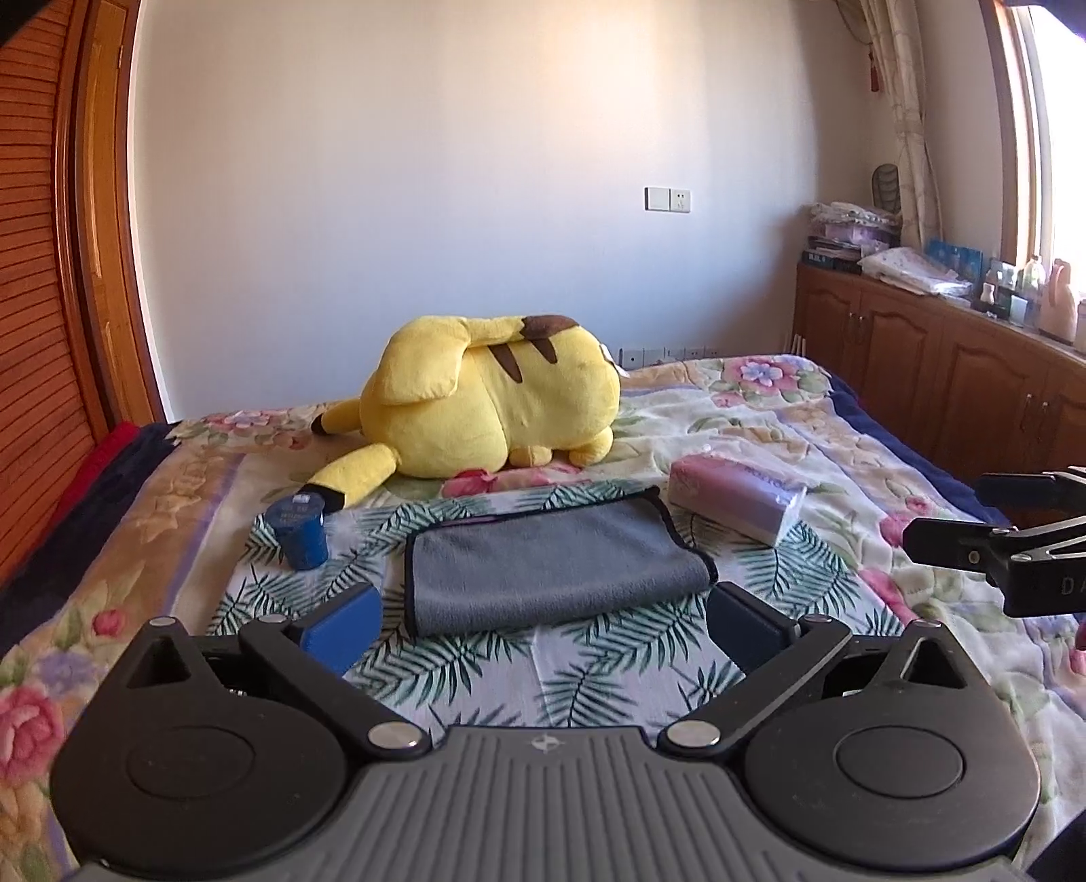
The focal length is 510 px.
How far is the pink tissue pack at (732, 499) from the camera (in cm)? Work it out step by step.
Real size ~ 7.7 cm
Endpoints: (722, 526), (746, 465)
Size in the image = sqrt((746 - 722)**2 + (526 - 465)**2) = 66 px
Distance = focal length * real size / size in the image = 510 * 7.7 / 66 = 59.5 cm
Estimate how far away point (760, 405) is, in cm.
95.5
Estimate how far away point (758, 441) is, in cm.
81.7
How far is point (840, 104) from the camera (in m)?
1.412
